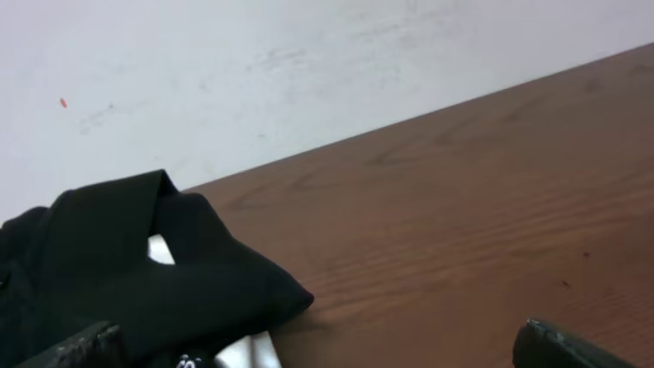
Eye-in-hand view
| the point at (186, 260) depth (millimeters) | 236 |
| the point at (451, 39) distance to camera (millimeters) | 617 |
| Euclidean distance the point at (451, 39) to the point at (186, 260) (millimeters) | 532 |
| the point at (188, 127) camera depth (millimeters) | 583 |
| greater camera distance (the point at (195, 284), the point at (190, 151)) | point at (190, 151) |
